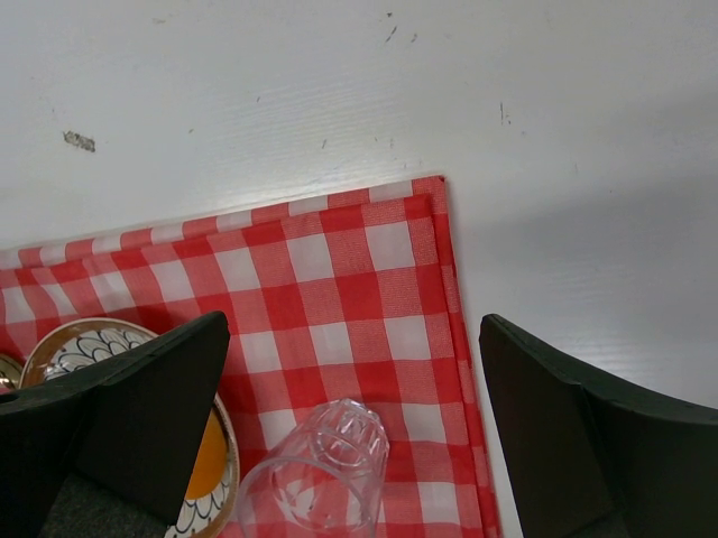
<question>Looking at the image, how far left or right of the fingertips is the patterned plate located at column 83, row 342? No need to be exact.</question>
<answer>225mm left</answer>
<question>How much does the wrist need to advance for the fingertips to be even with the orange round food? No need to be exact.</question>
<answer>13mm</answer>
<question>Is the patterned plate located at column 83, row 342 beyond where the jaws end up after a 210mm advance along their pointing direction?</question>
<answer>no</answer>
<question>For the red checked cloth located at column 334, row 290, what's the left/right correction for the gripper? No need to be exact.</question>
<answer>19mm left</answer>
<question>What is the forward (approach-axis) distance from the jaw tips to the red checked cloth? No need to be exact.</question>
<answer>102mm</answer>
